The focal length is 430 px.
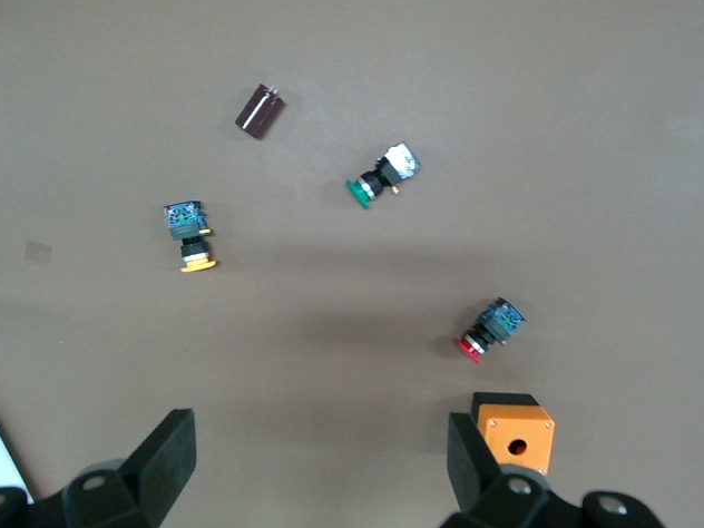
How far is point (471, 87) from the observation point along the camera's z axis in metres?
0.473

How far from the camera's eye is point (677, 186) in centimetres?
49.0

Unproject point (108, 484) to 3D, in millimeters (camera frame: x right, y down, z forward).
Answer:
(-60, 55, 106)

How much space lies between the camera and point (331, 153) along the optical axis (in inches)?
19.27

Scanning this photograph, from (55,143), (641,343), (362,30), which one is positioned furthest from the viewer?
(641,343)

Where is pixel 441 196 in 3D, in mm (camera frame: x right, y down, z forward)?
(103, -78, 497)

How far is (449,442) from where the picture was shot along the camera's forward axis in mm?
147

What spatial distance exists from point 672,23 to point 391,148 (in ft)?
1.075

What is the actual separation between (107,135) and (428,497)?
0.605 m

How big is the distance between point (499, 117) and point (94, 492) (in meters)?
0.490

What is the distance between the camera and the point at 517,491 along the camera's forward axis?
101 mm

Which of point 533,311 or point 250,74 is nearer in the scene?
point 250,74

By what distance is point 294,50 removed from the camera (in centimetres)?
46.9

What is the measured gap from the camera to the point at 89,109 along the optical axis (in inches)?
19.11

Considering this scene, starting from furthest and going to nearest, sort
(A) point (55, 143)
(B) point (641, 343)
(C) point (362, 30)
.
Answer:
(B) point (641, 343) → (A) point (55, 143) → (C) point (362, 30)

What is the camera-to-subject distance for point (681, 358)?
1.739ft

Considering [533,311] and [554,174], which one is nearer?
[554,174]

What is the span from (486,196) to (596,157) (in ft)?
0.429

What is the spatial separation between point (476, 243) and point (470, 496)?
0.413m

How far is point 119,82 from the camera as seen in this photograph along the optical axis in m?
0.479

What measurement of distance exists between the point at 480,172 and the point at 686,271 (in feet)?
0.913

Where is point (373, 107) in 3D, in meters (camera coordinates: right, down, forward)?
(0.024, -0.174, 0.479)

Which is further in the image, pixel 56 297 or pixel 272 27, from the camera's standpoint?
pixel 56 297
